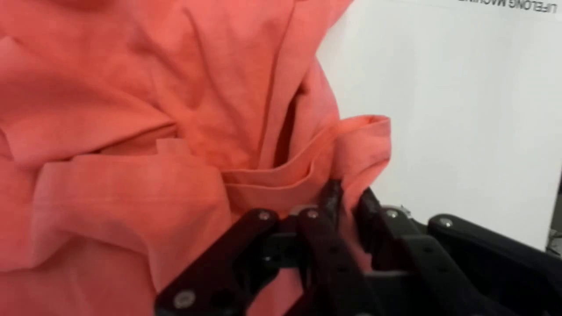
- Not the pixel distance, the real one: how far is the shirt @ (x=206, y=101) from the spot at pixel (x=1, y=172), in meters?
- 0.104 meters
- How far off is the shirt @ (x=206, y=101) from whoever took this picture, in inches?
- 6.9 inches
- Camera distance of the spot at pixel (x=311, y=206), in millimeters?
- 136 millimeters
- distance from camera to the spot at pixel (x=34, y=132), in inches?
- 6.0 inches
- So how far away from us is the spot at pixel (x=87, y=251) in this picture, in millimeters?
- 166 millimeters
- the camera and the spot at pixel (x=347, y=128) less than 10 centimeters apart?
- no
